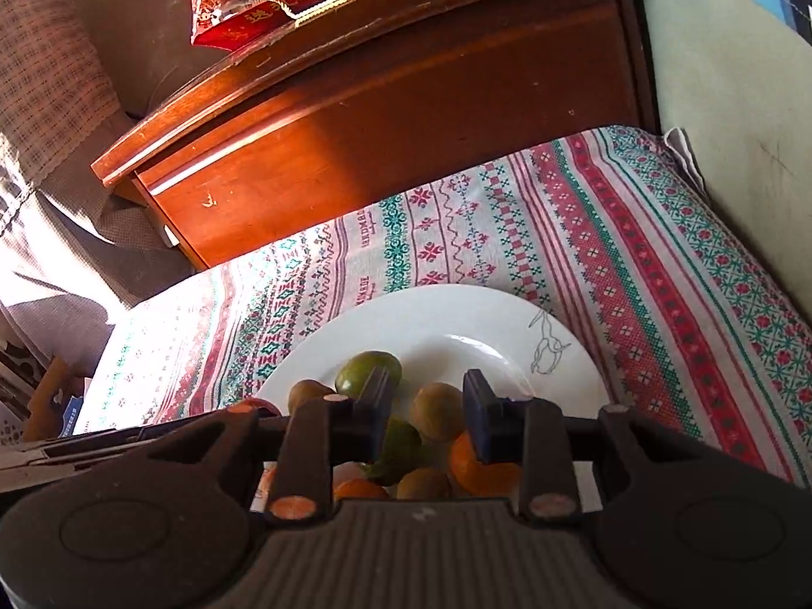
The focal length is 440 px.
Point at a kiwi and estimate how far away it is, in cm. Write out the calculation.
Location: (438, 410)
Endpoints: (432, 383), (440, 444)
Span in the image = sqrt((440 - 432)^2 + (444 - 383)^2) = 62 px
True span ≈ 2.8 cm
Distance from the camera = focal length * true span / span in the image = 440 * 2.8 / 62 = 19.9 cm
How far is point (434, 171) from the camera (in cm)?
34.1
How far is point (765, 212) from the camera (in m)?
0.18
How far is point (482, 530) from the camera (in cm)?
5.2
